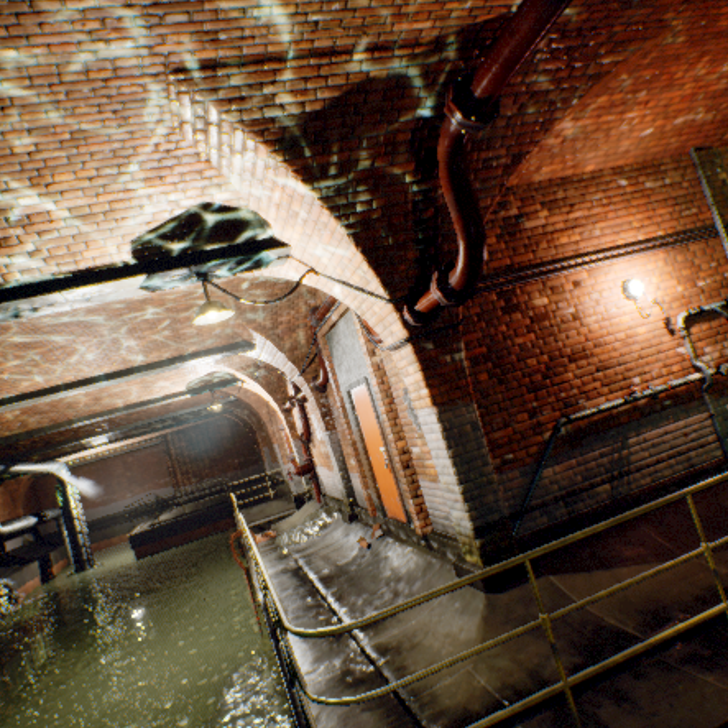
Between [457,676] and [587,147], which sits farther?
[587,147]

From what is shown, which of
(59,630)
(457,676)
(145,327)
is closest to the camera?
(457,676)

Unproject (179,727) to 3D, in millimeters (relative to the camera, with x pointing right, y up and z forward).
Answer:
(-5755, -11329, 15885)

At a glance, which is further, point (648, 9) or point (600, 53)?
point (600, 53)

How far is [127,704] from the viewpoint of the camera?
18.7 meters

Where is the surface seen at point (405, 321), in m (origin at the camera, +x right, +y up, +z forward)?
(0.40, 0.42, 5.30)

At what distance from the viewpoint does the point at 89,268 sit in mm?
4914

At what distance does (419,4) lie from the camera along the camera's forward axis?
3405 mm

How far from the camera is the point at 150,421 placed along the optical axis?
18.8m

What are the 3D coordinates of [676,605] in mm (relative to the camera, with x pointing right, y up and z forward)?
(2601, -2025, 4493)

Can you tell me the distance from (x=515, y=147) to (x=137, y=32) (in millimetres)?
3383

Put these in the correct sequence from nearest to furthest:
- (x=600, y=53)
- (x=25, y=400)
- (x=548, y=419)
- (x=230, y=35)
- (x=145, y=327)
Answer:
(x=230, y=35) < (x=600, y=53) < (x=548, y=419) < (x=145, y=327) < (x=25, y=400)

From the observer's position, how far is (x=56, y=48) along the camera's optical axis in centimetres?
284

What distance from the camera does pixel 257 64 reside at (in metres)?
3.43

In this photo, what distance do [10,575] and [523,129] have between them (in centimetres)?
2626

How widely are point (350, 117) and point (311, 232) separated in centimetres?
125

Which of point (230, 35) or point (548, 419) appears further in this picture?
point (548, 419)

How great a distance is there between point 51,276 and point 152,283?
913 millimetres

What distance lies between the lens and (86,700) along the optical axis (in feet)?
64.1

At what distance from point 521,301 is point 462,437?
5.90 feet

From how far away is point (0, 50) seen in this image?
8.97 ft

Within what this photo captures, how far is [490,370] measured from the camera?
5826 mm

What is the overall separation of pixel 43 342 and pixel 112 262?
3.68 meters
